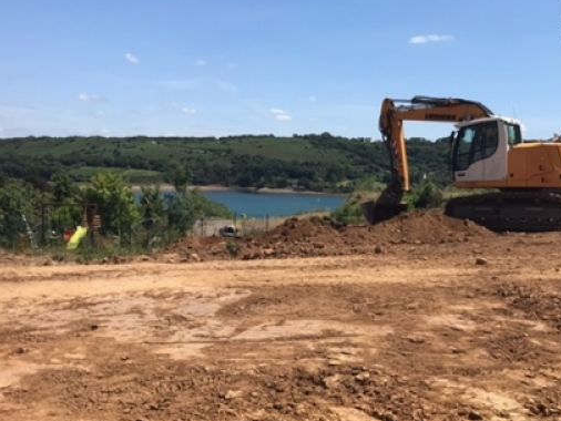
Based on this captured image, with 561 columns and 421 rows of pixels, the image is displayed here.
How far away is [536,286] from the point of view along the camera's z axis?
1019 centimetres

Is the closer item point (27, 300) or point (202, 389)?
point (202, 389)

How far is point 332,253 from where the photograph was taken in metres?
14.9

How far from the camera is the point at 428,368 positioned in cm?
634

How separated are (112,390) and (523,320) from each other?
4867 millimetres

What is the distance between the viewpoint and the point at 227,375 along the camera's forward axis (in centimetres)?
624

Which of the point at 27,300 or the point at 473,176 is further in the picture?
the point at 473,176

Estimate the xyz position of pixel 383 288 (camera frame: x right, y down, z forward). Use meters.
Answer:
(1.50, 1.15, 10.27)

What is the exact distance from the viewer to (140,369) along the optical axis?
6.54 meters

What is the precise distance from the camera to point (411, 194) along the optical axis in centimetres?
2347

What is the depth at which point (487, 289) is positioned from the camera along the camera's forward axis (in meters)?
10.0

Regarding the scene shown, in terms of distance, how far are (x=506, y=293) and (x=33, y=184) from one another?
55.0 metres

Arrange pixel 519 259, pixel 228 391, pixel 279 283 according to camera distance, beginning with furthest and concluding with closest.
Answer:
pixel 519 259, pixel 279 283, pixel 228 391

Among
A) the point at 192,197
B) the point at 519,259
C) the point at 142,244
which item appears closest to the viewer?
the point at 519,259

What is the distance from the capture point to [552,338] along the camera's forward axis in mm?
7490

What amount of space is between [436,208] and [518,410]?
57.3 feet

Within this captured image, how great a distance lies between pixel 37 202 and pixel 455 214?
19240 mm

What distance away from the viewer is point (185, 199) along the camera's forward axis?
32983 mm

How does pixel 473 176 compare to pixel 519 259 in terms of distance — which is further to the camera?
pixel 473 176

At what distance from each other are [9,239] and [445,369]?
674 inches

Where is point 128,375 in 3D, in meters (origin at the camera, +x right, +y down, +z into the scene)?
(-1.35, 1.46, 6.39)

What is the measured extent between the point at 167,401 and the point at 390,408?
175cm

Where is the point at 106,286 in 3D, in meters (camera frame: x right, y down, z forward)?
(-2.59, 1.15, 10.87)
